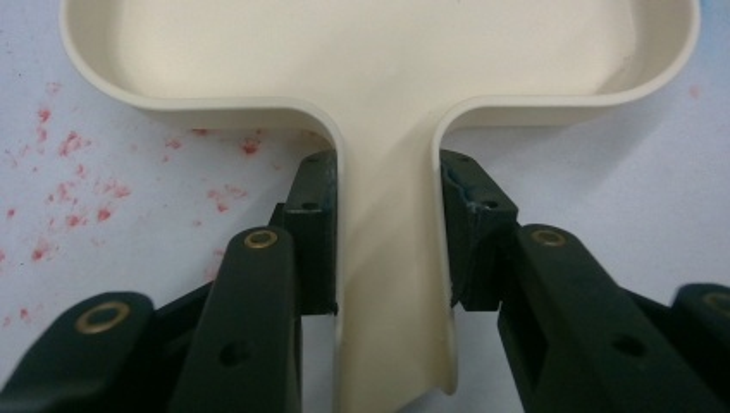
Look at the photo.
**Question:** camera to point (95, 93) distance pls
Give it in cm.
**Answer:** Its depth is about 12.6 cm.

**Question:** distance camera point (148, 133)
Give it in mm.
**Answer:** The camera is 124 mm from point (148, 133).

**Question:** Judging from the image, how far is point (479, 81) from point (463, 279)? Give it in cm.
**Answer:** About 6.4 cm apart.

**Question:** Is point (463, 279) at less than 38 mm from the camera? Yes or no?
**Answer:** No.

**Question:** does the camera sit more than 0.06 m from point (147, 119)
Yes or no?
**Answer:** Yes.

